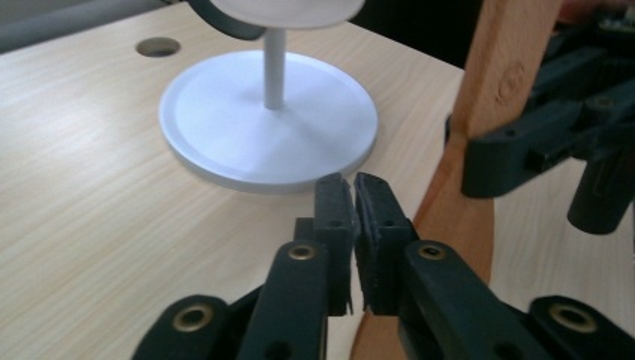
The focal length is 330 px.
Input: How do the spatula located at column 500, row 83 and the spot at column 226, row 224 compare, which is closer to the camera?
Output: Should be the spatula located at column 500, row 83.
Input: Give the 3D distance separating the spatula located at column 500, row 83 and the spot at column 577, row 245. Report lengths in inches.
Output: 9.7 inches or so.
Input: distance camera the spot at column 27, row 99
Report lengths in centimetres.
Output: Roughly 29.4 centimetres from the viewpoint.
